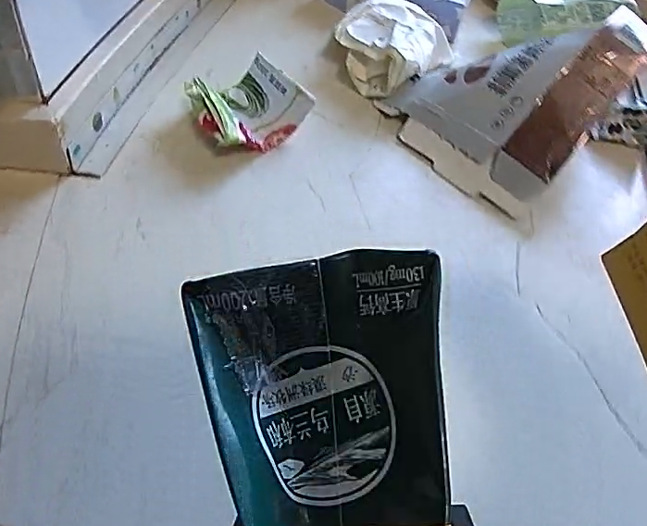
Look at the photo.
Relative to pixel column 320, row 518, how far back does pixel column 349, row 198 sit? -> 20.1 cm
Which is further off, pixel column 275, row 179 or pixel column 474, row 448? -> pixel column 275, row 179
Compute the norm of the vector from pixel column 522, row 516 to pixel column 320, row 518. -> 14.9 cm
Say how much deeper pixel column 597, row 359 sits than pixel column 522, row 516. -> 4.8 cm
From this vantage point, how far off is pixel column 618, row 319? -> 27.1 cm
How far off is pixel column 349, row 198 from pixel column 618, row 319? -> 15.5 cm
